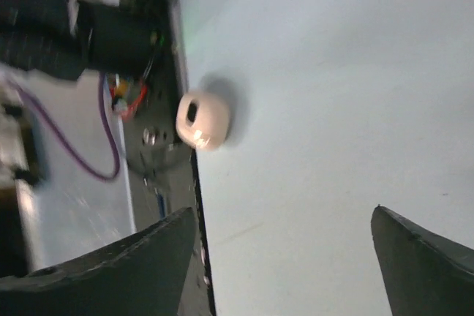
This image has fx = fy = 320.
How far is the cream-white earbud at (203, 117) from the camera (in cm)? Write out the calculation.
Actual span ≈ 4.6 cm
Endpoints: (197, 148), (208, 93)
Span in pixels = √((208 − 197)² + (148 − 93)²) = 56 px
Depth = focal length × actual span ÷ span in pixels = 320 × 4.6 ÷ 56 = 26.3 cm
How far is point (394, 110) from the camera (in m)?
0.183
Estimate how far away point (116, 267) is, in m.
0.080
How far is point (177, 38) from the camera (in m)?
0.294
